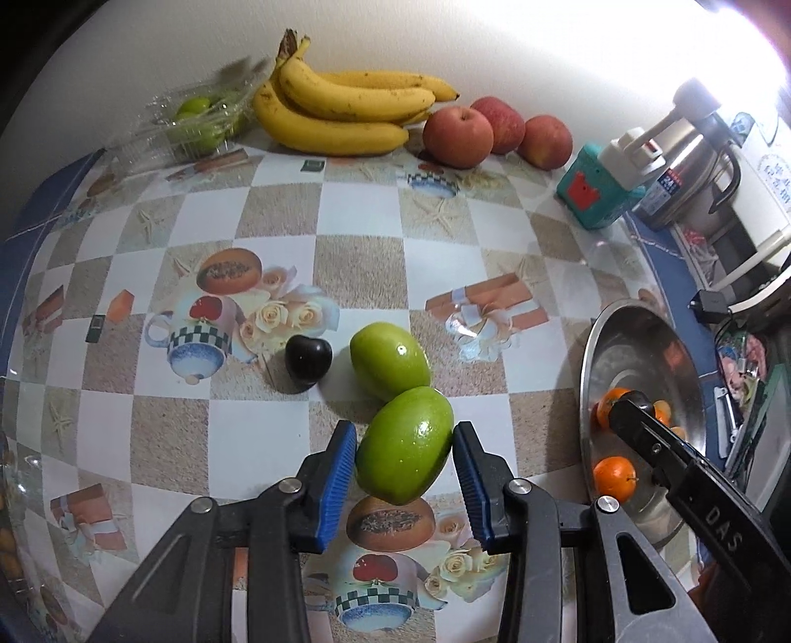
- the dark fruit @ (309,355) physical width: 2.7 cm
- farther item, the bowl @ (633,349) vs the dark fruit @ (309,355): the bowl
